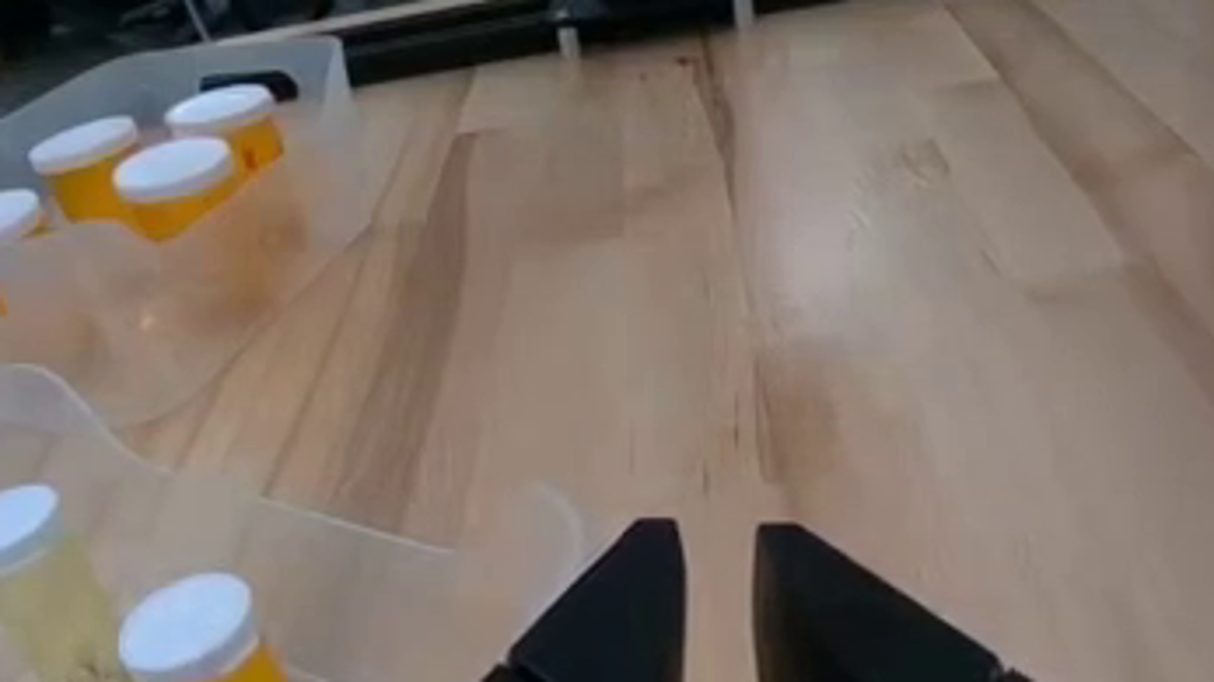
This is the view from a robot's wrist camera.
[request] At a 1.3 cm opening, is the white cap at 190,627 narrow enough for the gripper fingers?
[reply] No
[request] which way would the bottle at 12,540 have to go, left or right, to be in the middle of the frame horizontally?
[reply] Right
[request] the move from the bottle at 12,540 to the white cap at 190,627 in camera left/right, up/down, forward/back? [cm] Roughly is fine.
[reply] Right: 6 cm; down: 1 cm; back: 4 cm
